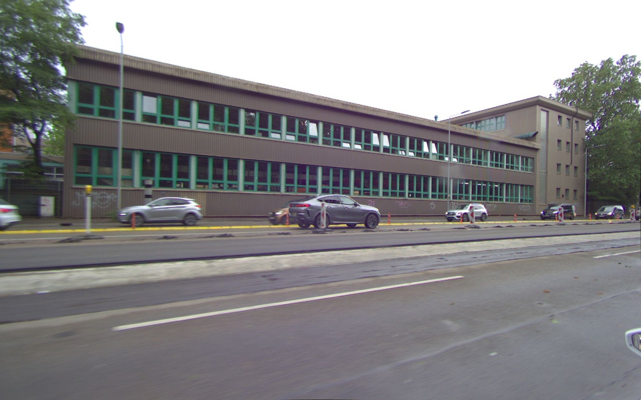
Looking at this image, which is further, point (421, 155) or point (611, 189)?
point (611, 189)

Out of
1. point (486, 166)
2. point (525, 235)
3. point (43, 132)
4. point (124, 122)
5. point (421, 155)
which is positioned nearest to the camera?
point (525, 235)

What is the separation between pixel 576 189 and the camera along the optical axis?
55402 millimetres

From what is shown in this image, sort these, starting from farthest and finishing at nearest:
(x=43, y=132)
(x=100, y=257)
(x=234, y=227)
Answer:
1. (x=43, y=132)
2. (x=234, y=227)
3. (x=100, y=257)

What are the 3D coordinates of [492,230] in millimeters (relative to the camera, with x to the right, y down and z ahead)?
(7860, 1265, 15218)

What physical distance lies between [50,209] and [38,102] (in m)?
6.17

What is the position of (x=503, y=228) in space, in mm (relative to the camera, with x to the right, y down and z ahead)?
(8955, 1246, 16315)

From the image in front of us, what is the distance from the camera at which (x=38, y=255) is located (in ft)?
21.5

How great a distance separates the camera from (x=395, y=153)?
34417mm

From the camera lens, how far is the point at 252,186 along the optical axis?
87.7 ft

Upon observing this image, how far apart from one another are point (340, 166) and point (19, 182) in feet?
76.2

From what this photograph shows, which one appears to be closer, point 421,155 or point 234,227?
point 234,227

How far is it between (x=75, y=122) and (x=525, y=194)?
52372 mm

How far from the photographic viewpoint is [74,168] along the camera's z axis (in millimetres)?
20761

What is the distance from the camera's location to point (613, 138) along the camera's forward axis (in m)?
53.6

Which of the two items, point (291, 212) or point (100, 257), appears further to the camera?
point (291, 212)

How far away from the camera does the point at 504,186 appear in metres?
51.5

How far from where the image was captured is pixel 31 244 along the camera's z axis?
754 cm

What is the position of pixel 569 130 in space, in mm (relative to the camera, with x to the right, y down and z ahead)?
(40431, -11277, 53900)

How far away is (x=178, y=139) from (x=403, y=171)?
22305mm

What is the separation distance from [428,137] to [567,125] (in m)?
32.6

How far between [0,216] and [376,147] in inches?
1116

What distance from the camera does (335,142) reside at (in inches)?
1219
